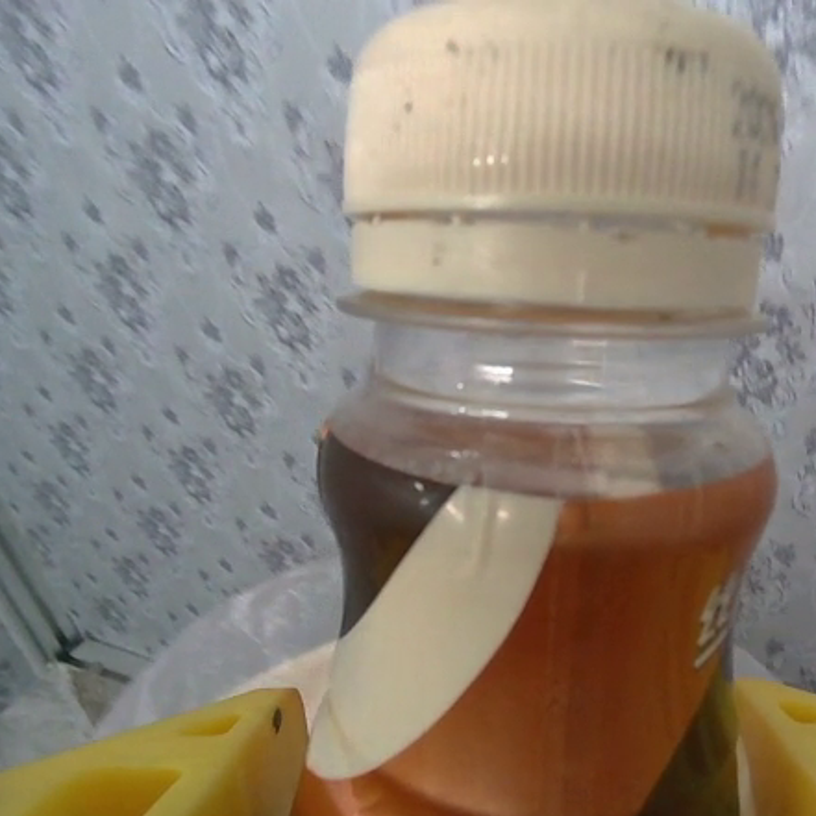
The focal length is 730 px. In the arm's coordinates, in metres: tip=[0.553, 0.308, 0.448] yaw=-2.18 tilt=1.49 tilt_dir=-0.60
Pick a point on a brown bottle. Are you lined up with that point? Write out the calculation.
Brown bottle: at (556, 611)
Going straight down, the gripper lands at: (510, 718)
Offset right in the picture ≈ 0.006 m
Offset up in the picture ≈ -0.019 m (measured in the arm's xy plane; from this camera angle, the point appears above the landing spot)
Picture right, in the arm's axes = (cos(yaw), sin(yaw)) = (cos(-2.18), sin(-2.18)) = (-0.572, -0.820)
Picture up, in the arm's axes = (-sin(yaw), cos(yaw)) = (0.820, -0.572)
Move = offset right × picture right + offset up × picture up = 0.006 × (-0.572, -0.820) + (-0.019) × (0.820, -0.572) = (-0.019, 0.006) m
Goal = tip + move = (0.553, 0.308) + (-0.019, 0.006) = (0.534, 0.314) m
Distance to move = √((-0.019)² + 0.006²) = 0.01992 m
Lined up (within 0.02 m)? 0.01992 < 0.02, so yes
